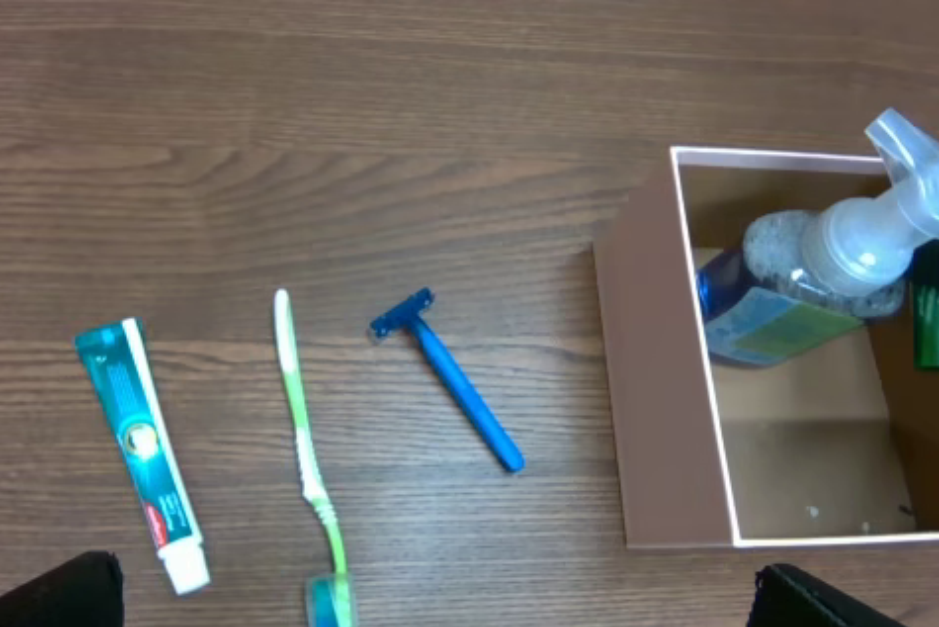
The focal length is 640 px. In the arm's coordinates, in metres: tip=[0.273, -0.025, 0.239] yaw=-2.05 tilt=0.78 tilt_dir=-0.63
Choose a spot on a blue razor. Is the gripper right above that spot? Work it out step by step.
Blue razor: at (402, 317)
Where the gripper would land: (364, 569)
Gap right in the picture: about 0.014 m
Gap up in the picture: about 0.135 m
Picture right, in the arm's axes = (cos(yaw), sin(yaw)) = (cos(-2.05), sin(-2.05)) = (-0.461, -0.887)
Picture up, in the arm's axes = (-sin(yaw), cos(yaw)) = (0.887, -0.461)
Move = gap right * picture right + gap up * picture up = 0.014 * (-0.461, -0.887) + 0.135 * (0.887, -0.461) = (0.113, -0.075) m
Target = tip + move = (0.273, -0.025) + (0.113, -0.075) = (0.386, -0.100) m
Distance to move = sqrt(0.113^2 + (-0.075)^2) = 0.136 m
Lined up (within 0.02 m)? 0.136 >= 0.02, so no
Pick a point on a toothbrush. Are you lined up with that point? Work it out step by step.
Toothbrush: at (331, 596)
Where the gripper would land: (364, 569)
Gap right in the picture: about -0.016 m
Gap up in the picture: about -0.012 m
Picture right, in the arm's axes = (cos(yaw), sin(yaw)) = (cos(-2.05), sin(-2.05)) = (-0.461, -0.887)
Picture up, in the arm's axes = (-sin(yaw), cos(yaw)) = (0.887, -0.461)
Move = gap right * picture right + gap up * picture up = -0.016 * (-0.461, -0.887) + (-0.012) * (0.887, -0.461) = (-0.003, 0.020) m
Target = tip + move = (0.273, -0.025) + (-0.003, 0.020) = (0.270, -0.005) m
Distance to move = sqrt((-0.003)^2 + 0.020^2) = 0.02022 m
Lined up (within 0.02 m)? 0.02022 >= 0.02, so no
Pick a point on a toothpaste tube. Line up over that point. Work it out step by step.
Toothpaste tube: at (111, 345)
Where the gripper would land: (364, 569)
Gap right in the picture: about -0.137 m
Gap up in the picture: about 0.110 m
Picture right, in the arm's axes = (cos(yaw), sin(yaw)) = (cos(-2.05), sin(-2.05)) = (-0.461, -0.887)
Picture up, in the arm's axes = (-sin(yaw), cos(yaw)) = (0.887, -0.461)
Move = gap right * picture right + gap up * picture up = -0.137 * (-0.461, -0.887) + 0.110 * (0.887, -0.461) = (0.161, 0.071) m
Target = tip + move = (0.273, -0.025) + (0.161, 0.071) = (0.434, 0.046) m
Distance to move = sqrt(0.161^2 + 0.071^2) = 0.176 m
Lined up to begin with (within 0.02 m)? 0.176 >= 0.02, so no
